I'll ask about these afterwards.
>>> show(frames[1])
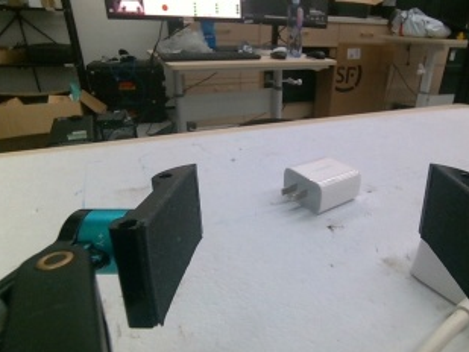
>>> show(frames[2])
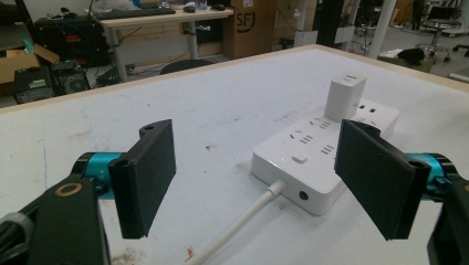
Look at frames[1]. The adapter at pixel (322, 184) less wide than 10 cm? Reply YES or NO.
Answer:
YES
